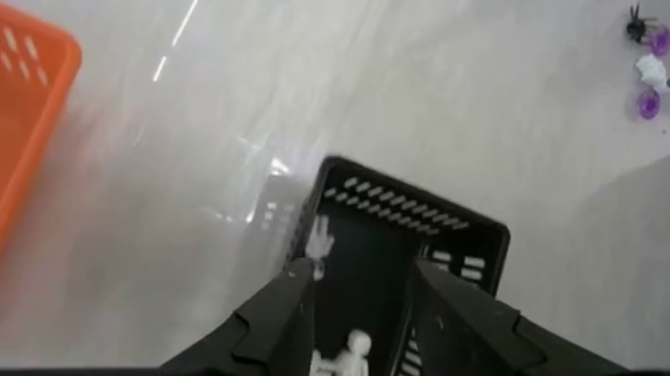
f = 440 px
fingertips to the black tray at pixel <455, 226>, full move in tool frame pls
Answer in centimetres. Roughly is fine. right: 6; down: 4; forward: 12
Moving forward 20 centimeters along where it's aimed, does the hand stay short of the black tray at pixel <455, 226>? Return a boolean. false
